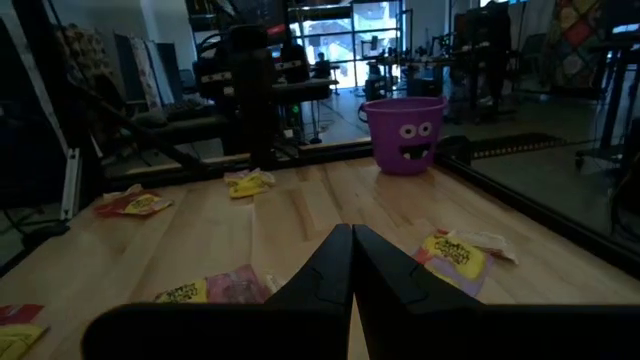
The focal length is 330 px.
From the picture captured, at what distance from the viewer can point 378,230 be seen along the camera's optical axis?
46.0cm

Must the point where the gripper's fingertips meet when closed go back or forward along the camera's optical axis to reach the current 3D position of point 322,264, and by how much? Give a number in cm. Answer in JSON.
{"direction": "back", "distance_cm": 3.4}

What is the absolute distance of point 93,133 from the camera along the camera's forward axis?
670 millimetres

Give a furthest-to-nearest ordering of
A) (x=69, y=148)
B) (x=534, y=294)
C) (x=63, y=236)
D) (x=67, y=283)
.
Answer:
(x=69, y=148), (x=63, y=236), (x=67, y=283), (x=534, y=294)

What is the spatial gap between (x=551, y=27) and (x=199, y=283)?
538.1cm

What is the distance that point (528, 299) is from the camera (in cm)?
31.2

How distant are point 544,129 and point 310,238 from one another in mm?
4178

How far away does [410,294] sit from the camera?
6.2cm

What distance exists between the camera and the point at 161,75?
202.99 inches

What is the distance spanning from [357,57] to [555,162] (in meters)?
3.443

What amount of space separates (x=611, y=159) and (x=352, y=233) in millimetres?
3211

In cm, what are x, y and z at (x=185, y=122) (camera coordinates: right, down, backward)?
(-46.2, -20.4, -109.5)

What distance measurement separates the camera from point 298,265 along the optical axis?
15.76 inches

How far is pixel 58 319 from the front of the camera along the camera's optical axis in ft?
1.139

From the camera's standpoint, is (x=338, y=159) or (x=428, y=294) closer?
(x=428, y=294)

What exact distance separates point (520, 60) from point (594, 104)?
1.131 meters

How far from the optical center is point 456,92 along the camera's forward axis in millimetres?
4785

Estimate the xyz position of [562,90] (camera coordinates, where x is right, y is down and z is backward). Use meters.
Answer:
(3.199, -1.235, -4.303)

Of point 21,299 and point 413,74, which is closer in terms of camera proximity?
point 21,299

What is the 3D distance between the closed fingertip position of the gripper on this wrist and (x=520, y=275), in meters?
0.319

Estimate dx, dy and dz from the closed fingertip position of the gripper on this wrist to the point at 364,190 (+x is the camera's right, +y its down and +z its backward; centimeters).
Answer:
(6.6, -0.5, -48.5)

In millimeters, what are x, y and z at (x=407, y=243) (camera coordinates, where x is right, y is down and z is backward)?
(110, 78, -421)

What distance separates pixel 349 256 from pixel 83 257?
527mm

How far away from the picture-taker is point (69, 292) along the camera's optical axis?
1.275ft

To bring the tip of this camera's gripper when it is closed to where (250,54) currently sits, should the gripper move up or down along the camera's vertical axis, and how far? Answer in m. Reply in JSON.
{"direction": "up", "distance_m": 0.228}

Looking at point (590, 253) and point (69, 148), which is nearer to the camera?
point (590, 253)

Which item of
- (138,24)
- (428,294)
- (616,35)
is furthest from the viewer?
(138,24)
